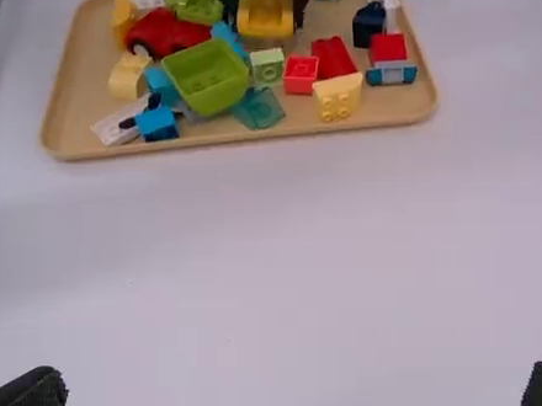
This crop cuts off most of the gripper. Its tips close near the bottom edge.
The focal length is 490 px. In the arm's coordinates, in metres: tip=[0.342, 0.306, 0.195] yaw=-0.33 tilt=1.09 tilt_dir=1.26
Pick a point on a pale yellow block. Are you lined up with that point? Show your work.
Pale yellow block: pixel (338, 95)
Spot straight below the gripper: below the picture
Offset right in the picture ≈ 0.030 m
Offset up in the picture ≈ 0.317 m
Picture right, in the arm's axes = (cos(yaw), sin(yaw)) = (cos(-0.33), sin(-0.33)) = (0.946, -0.324)
Picture up, in the arm's axes = (-sin(yaw), cos(yaw)) = (0.324, 0.946)
Move = offset right × picture right + offset up × picture up = 0.030 × (0.946, -0.324) + 0.317 × (0.324, 0.946) = (0.131, 0.290) m
Target = tip + move = (0.342, 0.306) + (0.131, 0.290) = (0.473, 0.596) m
Length of the move = √(0.131² + 0.290²) = 0.318 m
Lined up (within 0.02 m)? 0.318 ≥ 0.02, so no
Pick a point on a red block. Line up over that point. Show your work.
Red block: pixel (335, 62)
Spot straight below the gripper: below the picture
Offset right in the picture ≈ 0.030 m
Offset up in the picture ≈ 0.371 m
Picture right, in the arm's axes = (cos(yaw), sin(yaw)) = (cos(-0.33), sin(-0.33)) = (0.946, -0.324)
Picture up, in the arm's axes = (-sin(yaw), cos(yaw)) = (0.324, 0.946)
Move = offset right × picture right + offset up × picture up = 0.030 × (0.946, -0.324) + 0.371 × (0.324, 0.946) = (0.149, 0.341) m
Target = tip + move = (0.342, 0.306) + (0.149, 0.341) = (0.491, 0.647) m
Length of the move = √(0.149² + 0.341²) = 0.372 m
Lined up before moving (within 0.02 m)? 0.372 ≥ 0.02, so no
